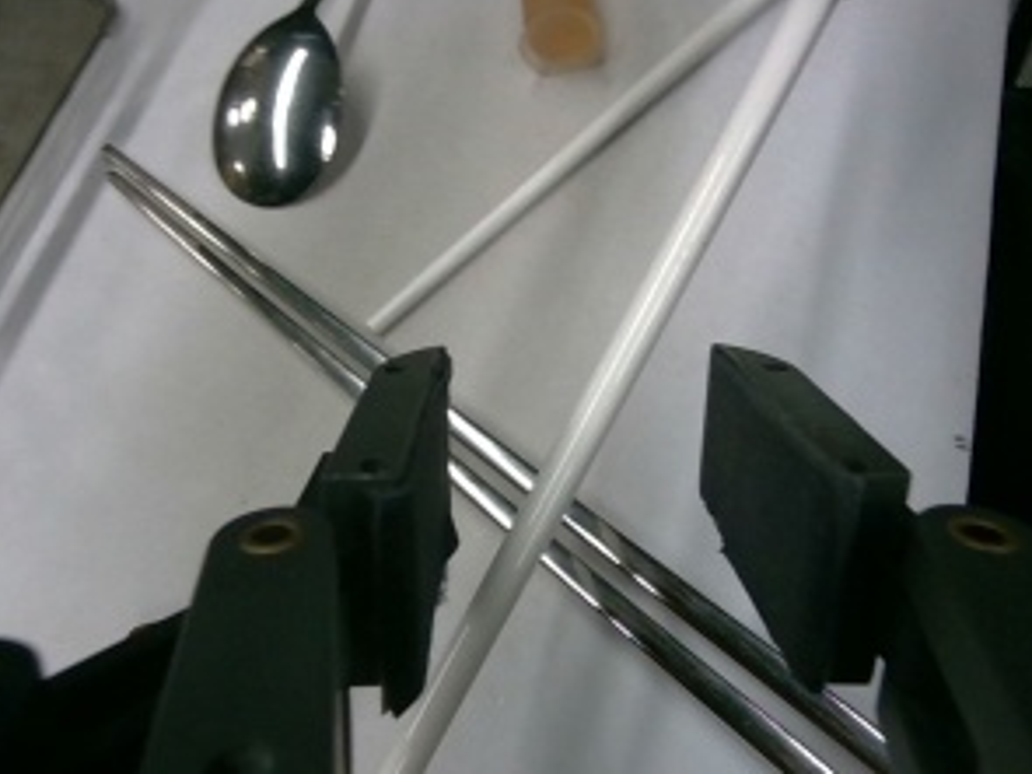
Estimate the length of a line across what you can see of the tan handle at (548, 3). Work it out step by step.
Real span ≈ 1.9 cm
Opposite edges: (522, 3), (596, 3)
Span in pixels = 596 − 522 = 74 px
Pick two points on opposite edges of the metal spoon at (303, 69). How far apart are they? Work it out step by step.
Real span ≈ 2.7 cm
Opposite edges: (236, 65), (341, 72)
Span in pixels = √((341 − 236)² + (72 − 65)²) = 105 px
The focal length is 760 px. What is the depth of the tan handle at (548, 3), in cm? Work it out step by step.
Distance from the camera = focal length × real span / span in pixels = 760 × 1.9 / 74 = 19.5 cm
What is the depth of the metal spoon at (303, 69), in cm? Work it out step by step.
Distance from the camera = focal length × real span / span in pixels = 760 × 2.7 / 105 = 19.5 cm
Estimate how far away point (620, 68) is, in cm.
19.7
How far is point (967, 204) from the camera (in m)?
0.17
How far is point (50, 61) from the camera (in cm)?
20.9
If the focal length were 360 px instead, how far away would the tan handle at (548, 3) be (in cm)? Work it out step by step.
Distance from the camera = focal length × real span / span in pixels = 360 × 1.9 / 74 = 9.2 cm
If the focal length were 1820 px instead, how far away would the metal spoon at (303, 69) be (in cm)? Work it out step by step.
Distance from the camera = focal length × real span / span in pixels = 1820 × 2.7 / 105 = 46.8 cm
